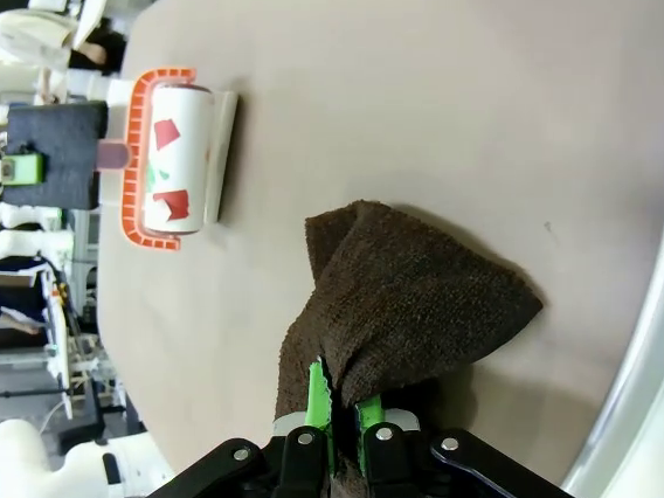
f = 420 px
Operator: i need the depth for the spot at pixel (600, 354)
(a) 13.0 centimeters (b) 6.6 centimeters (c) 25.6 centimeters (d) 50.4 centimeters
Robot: a
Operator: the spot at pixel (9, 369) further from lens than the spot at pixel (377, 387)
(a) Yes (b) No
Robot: a
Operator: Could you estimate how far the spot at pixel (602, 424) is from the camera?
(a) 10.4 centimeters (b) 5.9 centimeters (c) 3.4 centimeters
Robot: a
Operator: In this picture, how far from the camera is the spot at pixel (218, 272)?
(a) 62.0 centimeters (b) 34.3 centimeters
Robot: b
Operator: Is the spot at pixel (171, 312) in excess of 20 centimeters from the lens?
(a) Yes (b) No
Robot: a
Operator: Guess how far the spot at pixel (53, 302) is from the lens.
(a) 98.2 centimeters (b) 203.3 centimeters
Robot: b
